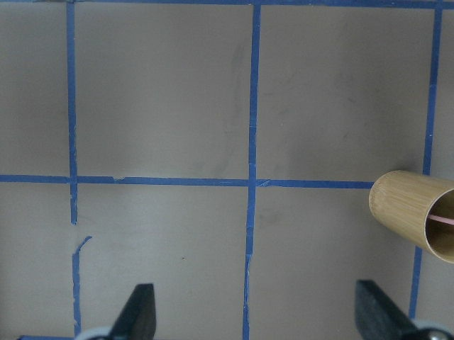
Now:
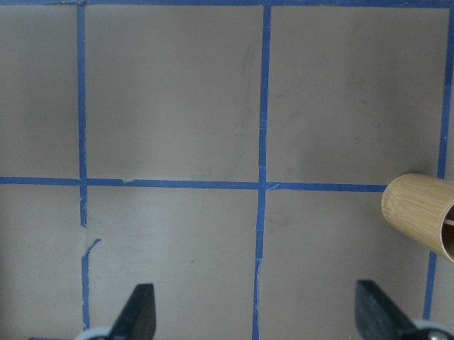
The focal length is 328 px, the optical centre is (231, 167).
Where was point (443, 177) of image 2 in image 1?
[428, 174]
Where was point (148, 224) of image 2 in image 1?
[139, 221]
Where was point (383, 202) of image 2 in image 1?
[370, 198]
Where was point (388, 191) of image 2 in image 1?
[375, 188]
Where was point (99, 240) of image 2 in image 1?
[90, 237]
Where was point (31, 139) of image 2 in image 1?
[21, 136]
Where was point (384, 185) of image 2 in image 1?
[372, 182]
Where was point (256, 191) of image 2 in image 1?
[246, 188]
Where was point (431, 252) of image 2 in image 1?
[417, 247]
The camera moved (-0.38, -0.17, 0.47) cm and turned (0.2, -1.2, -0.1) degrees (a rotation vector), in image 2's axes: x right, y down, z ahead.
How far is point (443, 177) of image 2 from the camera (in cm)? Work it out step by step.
Same point in image 1: (428, 174)
Lens distortion: small
Without the rotation = (428, 174) rotated by (-0.2, 1.2, 0.1) degrees = (437, 176)
Shift in x = 437 - 443 = -6 px, too small to triangulate
Estimated depth ≈ 43.6 cm
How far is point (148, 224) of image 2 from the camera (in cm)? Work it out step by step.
Same point in image 1: (139, 221)
Lens distortion: small
Without the rotation = (139, 221) rotated by (-0.2, 1.2, 0.1) degrees = (146, 222)
Shift in x = 146 - 148 = -2 px, too small to triangulate
Estimated depth ≈ 45.4 cm
